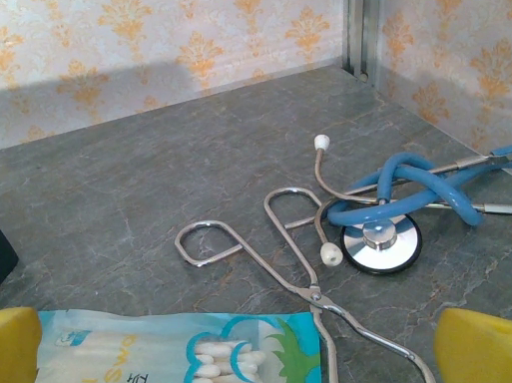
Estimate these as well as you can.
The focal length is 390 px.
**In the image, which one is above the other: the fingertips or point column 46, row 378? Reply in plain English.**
In the image, the fingertips are above point column 46, row 378.

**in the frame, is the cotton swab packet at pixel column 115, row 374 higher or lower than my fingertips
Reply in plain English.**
In the frame, the cotton swab packet at pixel column 115, row 374 appears lower than the fingertips.

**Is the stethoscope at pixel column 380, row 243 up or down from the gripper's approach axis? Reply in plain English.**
For pointing at the stethoscope at pixel column 380, row 243, the required vertical shift in gripper coordinates is down.

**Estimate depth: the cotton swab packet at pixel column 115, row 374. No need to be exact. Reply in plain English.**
The camera depth at the cotton swab packet at pixel column 115, row 374 is 18 centimetres.

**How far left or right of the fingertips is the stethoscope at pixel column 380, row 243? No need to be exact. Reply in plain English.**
Relative to the jaws, the side-to-side position of the stethoscope at pixel column 380, row 243 is 8 centimetres to the right.

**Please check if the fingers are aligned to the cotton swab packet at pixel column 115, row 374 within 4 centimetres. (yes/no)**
no

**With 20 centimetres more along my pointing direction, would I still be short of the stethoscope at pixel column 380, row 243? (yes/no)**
no

